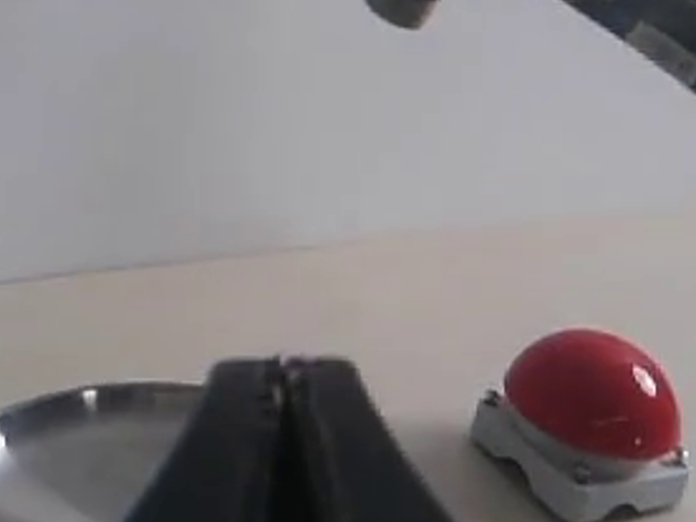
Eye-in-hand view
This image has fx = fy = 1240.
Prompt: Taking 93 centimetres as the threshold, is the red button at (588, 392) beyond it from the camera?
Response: No

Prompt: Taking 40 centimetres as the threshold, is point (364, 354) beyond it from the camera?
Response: Yes

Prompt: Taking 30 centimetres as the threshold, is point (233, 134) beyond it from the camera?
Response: Yes

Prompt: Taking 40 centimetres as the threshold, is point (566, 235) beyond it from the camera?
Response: Yes

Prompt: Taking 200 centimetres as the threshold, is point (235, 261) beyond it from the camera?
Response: No

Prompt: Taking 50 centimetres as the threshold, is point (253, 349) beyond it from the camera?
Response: Yes

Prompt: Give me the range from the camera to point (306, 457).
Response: 9.8 centimetres

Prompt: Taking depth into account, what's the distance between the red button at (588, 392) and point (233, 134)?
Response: 27.5 centimetres

